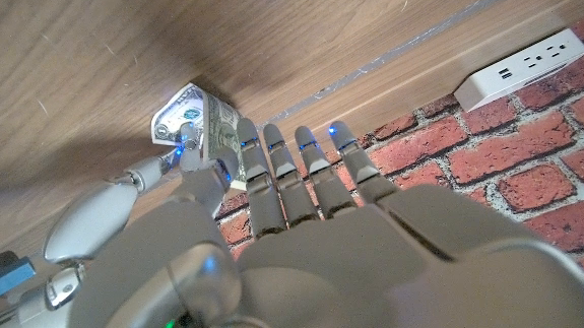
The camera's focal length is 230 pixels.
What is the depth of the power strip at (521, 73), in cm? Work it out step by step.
Physical span ~ 4.7 cm
Edge pixels: (513, 55), (527, 84)
Span in pixels = sqrt((527 - 513)**2 + (84 - 55)**2) = 32 px
Distance from the camera = focal length * physical span / span in pixels = 230 * 4.7 / 32 = 33.8 cm
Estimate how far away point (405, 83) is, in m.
0.32
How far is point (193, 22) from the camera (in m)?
0.14
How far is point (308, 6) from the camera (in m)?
0.15
